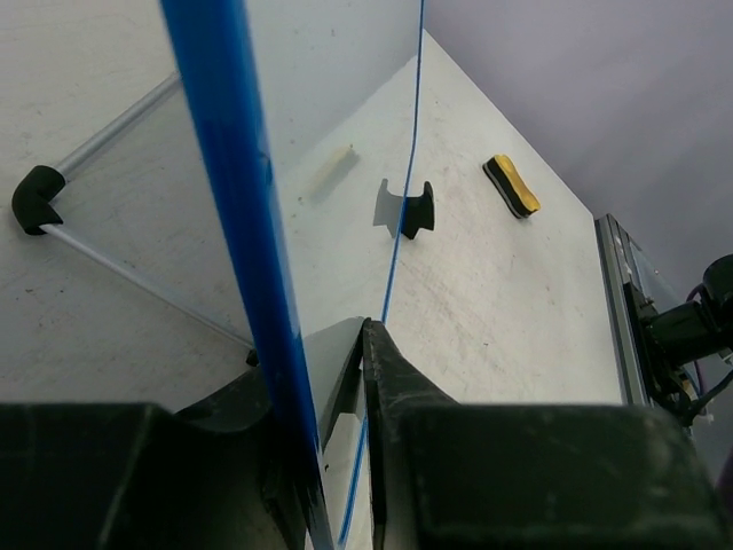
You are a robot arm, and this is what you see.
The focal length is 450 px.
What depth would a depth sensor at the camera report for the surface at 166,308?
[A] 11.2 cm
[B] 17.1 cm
B
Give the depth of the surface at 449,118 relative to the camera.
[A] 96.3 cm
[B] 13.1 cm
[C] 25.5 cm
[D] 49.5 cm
D
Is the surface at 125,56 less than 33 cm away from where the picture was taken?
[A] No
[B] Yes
B
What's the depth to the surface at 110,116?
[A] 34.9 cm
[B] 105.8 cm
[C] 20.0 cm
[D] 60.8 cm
C
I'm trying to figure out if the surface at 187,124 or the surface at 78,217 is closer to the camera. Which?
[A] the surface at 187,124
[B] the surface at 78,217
B
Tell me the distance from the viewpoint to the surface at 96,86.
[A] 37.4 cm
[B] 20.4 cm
B
